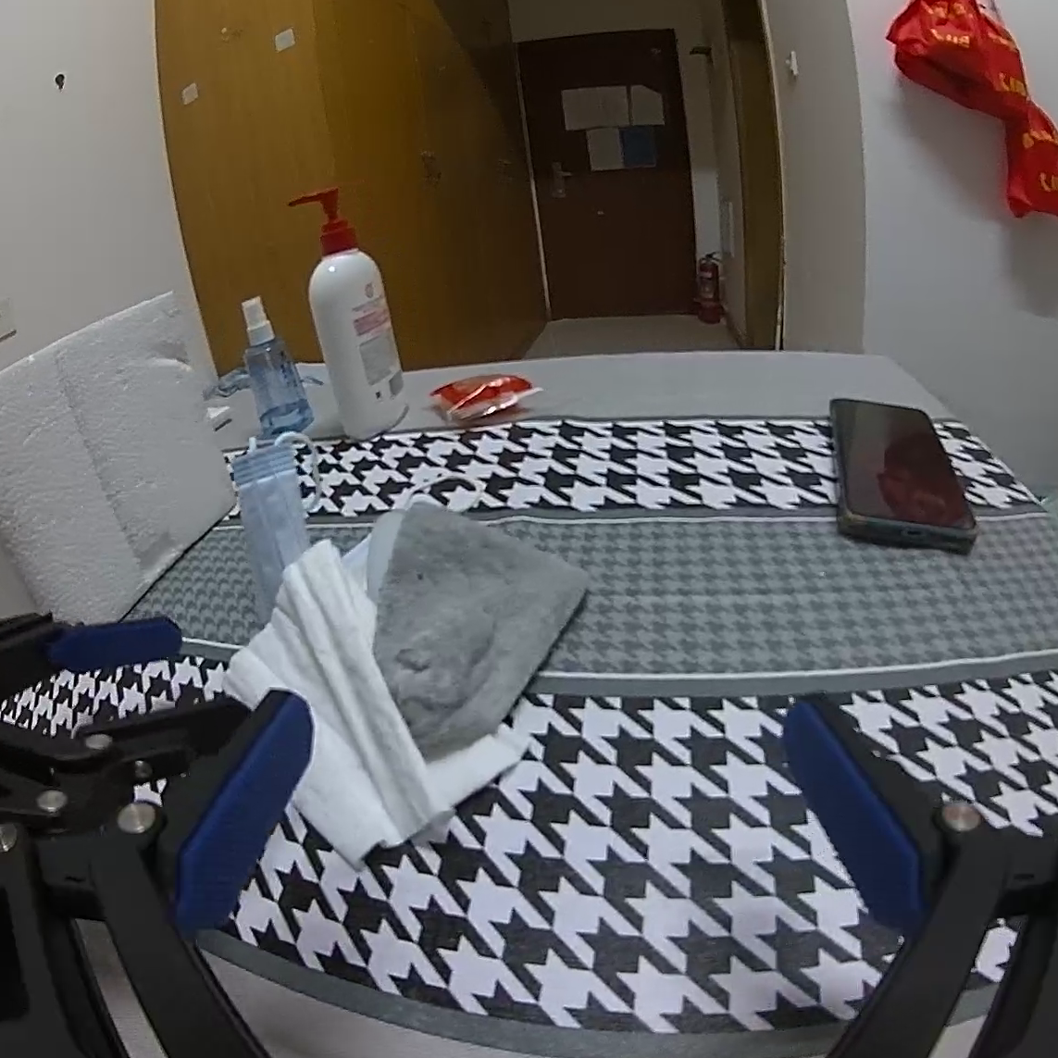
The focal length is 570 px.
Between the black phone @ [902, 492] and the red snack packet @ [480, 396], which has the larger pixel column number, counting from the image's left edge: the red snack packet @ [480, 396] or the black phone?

the black phone

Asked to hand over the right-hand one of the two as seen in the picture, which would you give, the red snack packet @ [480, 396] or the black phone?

the black phone

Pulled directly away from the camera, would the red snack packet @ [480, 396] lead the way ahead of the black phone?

yes

